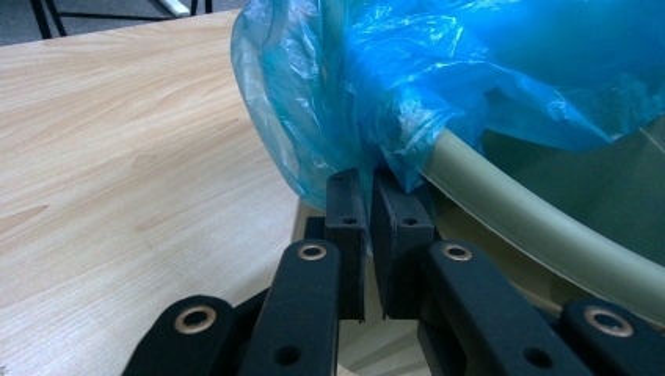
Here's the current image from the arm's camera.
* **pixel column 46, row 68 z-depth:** 32.0 centimetres
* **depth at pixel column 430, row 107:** 8.9 centimetres
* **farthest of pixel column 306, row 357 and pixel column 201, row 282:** Pixel column 201, row 282
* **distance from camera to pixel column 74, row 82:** 31.9 centimetres
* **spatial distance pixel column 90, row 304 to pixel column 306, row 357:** 22.4 centimetres
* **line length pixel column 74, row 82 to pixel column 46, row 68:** 3.1 centimetres
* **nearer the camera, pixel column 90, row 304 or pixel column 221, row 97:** Pixel column 90, row 304
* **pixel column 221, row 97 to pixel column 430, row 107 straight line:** 32.0 centimetres
